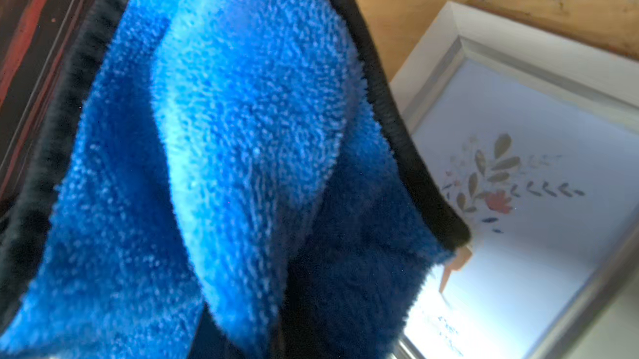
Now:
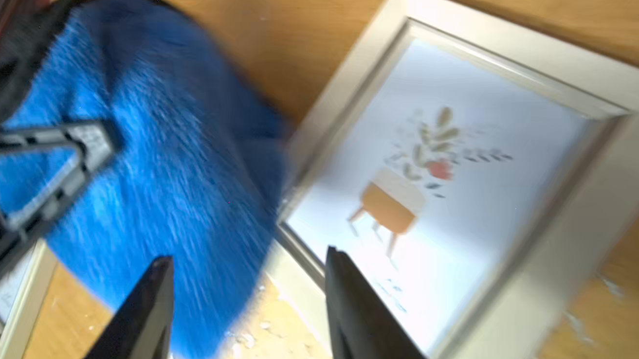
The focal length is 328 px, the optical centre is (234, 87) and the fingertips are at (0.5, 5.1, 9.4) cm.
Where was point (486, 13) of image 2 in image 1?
[548, 32]
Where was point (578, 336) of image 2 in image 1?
out of view
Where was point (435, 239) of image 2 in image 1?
[498, 274]
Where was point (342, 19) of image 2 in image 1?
[388, 37]
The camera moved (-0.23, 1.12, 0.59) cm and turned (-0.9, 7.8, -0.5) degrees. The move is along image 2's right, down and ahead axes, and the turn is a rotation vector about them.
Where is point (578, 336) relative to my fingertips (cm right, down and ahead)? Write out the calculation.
In image 1: out of view, so can't triangulate
Estimated depth ≈ 14.0 cm
Right of the camera ≈ 14.8 cm
Down from the camera ≈ 10.0 cm
Offset = (right, down, depth) - fingertips = (14.8, 10.0, 14.0) - (0.5, 5.1, 9.4) = (14.3, 4.9, 4.6) cm
Between the fingers? no
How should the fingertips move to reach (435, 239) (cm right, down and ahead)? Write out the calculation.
In image 1: (498, 274)
Lens distortion: small, but non-square pixels can throw off triangulation
Estimated depth ≈ 17.7 cm
Right of the camera ≈ 10.9 cm
Down from the camera ≈ 7.7 cm
Offset = (right, down, depth) - fingertips = (10.9, 7.7, 17.7) - (0.5, 5.1, 9.4) = (10.4, 2.6, 8.3) cm
Between the fingers? no
